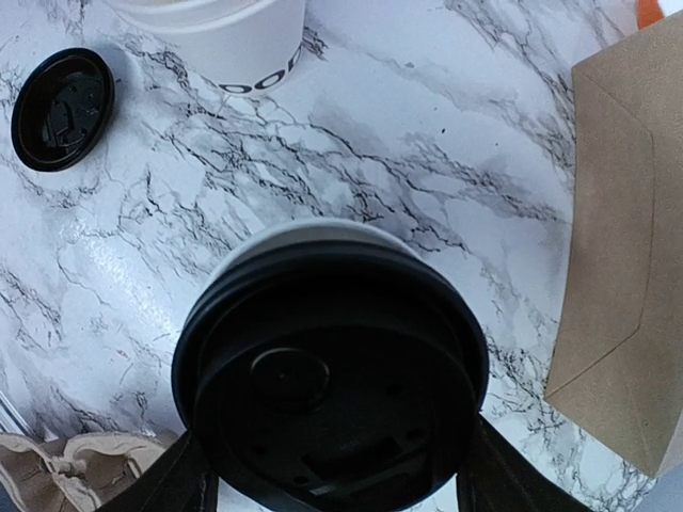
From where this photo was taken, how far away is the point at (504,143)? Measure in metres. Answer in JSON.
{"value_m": 0.221}
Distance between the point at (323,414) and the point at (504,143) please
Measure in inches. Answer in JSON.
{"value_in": 8.4}
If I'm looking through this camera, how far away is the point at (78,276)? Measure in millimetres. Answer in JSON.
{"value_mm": 217}
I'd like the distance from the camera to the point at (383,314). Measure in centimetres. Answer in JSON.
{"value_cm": 7.2}
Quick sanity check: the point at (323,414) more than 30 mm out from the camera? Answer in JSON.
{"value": true}
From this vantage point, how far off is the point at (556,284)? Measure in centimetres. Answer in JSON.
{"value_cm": 22.8}
